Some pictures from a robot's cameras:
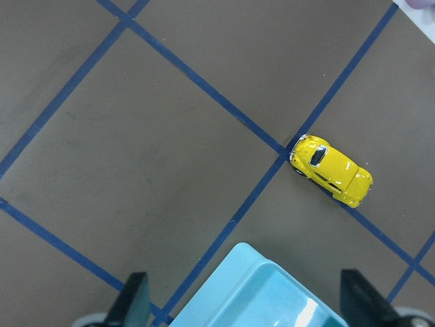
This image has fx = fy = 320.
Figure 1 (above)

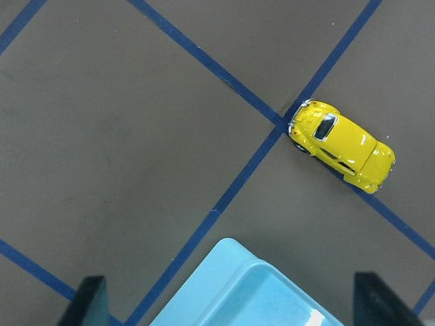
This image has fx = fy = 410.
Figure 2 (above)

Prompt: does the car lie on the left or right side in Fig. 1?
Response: Right

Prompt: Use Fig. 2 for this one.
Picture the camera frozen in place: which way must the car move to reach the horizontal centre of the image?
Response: Left

